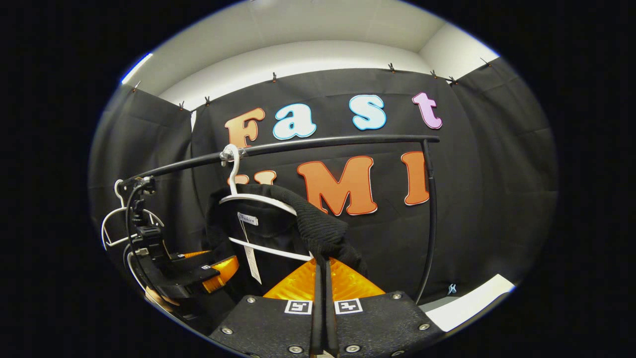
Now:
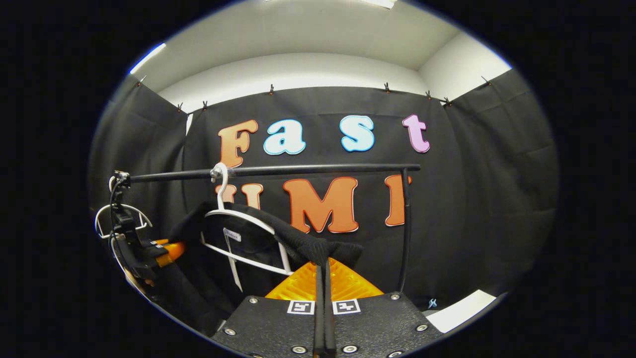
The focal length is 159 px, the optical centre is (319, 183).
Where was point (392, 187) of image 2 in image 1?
[409, 164]
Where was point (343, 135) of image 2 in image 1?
[353, 114]
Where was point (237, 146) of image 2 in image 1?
[245, 135]
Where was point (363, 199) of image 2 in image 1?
[381, 178]
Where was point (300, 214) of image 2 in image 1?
[317, 197]
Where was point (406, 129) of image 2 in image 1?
[417, 106]
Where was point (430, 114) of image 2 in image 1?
[438, 91]
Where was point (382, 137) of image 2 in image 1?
[394, 115]
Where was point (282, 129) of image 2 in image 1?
[290, 114]
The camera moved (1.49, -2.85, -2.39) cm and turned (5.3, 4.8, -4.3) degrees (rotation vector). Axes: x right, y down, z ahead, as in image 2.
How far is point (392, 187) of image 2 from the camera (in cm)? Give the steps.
Same point in image 1: (409, 164)
Lens distortion: too large to triangulate
Depth ≈ 83.0 cm
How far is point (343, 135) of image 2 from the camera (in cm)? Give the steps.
Same point in image 1: (353, 114)
Lens distortion: too large to triangulate
Depth ≈ 88.3 cm
